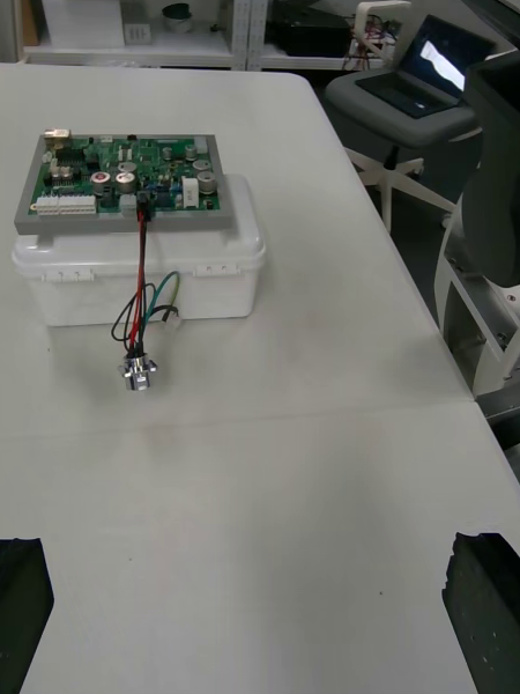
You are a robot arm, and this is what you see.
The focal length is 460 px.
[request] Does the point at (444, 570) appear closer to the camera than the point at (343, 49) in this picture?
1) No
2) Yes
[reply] 2
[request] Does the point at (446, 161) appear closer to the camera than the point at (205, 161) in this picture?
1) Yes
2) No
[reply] 2
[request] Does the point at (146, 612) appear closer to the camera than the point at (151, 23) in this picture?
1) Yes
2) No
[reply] 1
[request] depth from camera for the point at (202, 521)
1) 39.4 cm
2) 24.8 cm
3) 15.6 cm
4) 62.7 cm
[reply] 1
